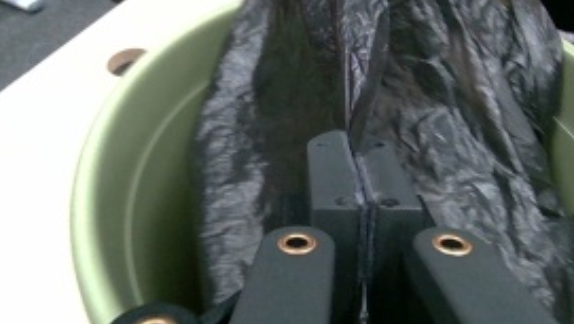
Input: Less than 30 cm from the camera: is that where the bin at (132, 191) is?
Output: yes
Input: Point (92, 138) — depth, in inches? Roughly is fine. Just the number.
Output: 6
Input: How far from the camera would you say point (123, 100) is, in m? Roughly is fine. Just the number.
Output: 0.18
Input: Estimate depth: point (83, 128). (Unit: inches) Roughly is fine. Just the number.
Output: 17
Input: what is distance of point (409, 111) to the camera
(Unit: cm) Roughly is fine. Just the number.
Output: 16
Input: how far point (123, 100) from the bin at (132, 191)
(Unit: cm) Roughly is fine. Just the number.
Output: 4
